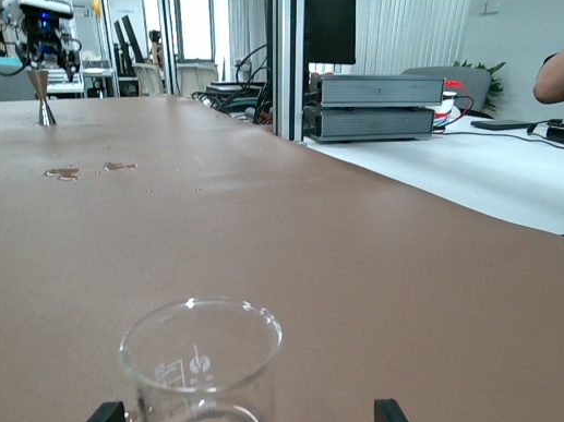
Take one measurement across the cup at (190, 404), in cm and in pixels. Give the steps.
Real size ≈ 5.9 cm
Opposite edges: (139, 404), (274, 404)
Size in the image = 274 − 139 = 135 px
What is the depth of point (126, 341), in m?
0.221
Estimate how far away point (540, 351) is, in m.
0.220
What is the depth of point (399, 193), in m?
0.477
